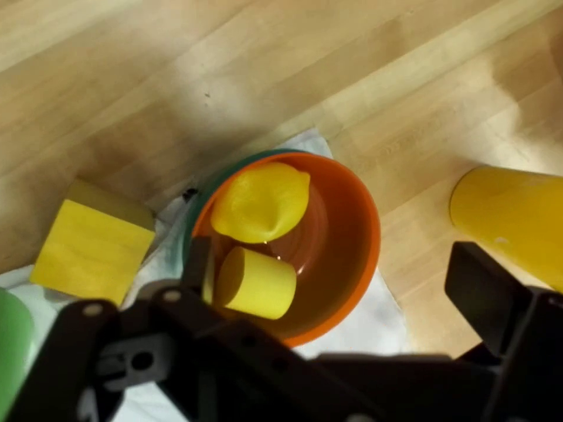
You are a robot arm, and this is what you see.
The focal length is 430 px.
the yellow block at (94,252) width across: 5 cm
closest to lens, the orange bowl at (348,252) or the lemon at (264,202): The lemon
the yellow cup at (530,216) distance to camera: 29 cm
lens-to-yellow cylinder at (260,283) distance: 26 cm
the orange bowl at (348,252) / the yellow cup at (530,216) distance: 12 cm
